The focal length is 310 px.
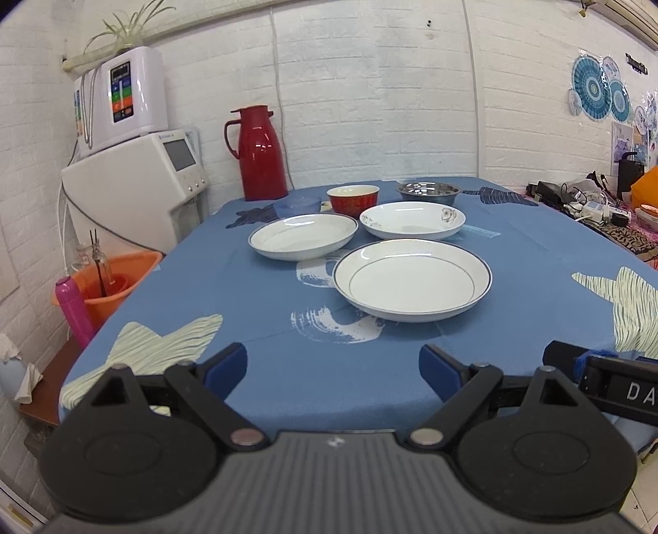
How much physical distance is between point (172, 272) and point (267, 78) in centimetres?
72.1

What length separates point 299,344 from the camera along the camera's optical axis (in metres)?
0.291

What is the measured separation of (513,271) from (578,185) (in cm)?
93.0

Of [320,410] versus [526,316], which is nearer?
[320,410]

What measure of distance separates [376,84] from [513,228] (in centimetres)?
67.3

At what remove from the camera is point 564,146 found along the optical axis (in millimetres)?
966

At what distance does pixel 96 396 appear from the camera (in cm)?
6.3

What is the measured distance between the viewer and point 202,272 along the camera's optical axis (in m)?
0.456

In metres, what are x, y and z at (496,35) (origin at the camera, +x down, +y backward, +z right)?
(-0.884, -0.767, 0.581)

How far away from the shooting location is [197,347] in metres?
0.290

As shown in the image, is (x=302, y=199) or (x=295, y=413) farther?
(x=302, y=199)

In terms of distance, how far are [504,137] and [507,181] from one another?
0.571 feet

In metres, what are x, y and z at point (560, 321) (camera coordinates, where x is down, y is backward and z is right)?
(0.053, -0.264, 0.236)

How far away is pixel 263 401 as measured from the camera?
0.225 m

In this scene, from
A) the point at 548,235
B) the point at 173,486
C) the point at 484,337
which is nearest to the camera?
the point at 173,486

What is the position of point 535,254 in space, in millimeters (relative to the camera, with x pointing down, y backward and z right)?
(-27, -403, 300)

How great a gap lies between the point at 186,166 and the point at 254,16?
1.844 feet

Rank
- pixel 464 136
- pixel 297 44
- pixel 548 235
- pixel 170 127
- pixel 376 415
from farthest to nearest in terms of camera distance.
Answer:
1. pixel 464 136
2. pixel 170 127
3. pixel 297 44
4. pixel 548 235
5. pixel 376 415

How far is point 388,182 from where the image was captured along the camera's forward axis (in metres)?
0.951

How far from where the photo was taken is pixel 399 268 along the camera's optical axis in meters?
0.383

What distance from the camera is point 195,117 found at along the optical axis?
853 mm

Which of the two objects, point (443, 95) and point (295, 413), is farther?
point (443, 95)

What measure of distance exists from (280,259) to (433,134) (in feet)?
2.605
